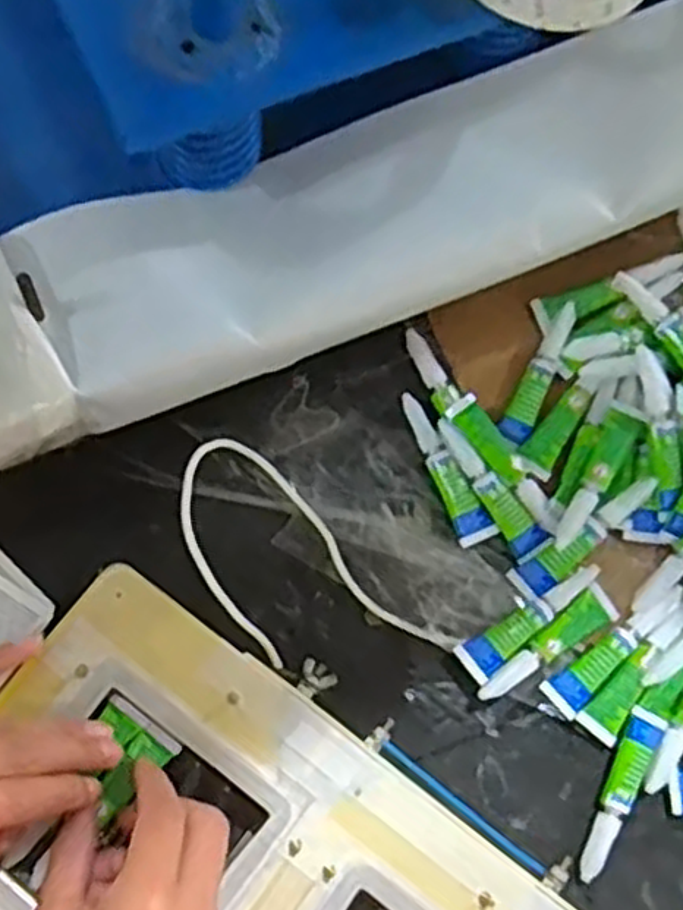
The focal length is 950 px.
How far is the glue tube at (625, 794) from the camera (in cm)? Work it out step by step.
Opposite edges: (651, 713), (583, 883)
Actual size ≈ 8.5 cm
Apparent size = sqrt((651 - 583)^2 + (883 - 713)^2) = 183 px
Depth = focal length * actual size / apparent size = 950 * 8.5 / 183 = 44.1 cm
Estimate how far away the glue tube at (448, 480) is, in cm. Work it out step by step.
Opposite edges: (404, 392), (481, 544)
Actual size ≈ 8.5 cm
Apparent size = sqrt((481 - 404)^2 + (544 - 392)^2) = 170 px
Depth = focal length * actual size / apparent size = 950 * 8.5 / 170 = 47.5 cm
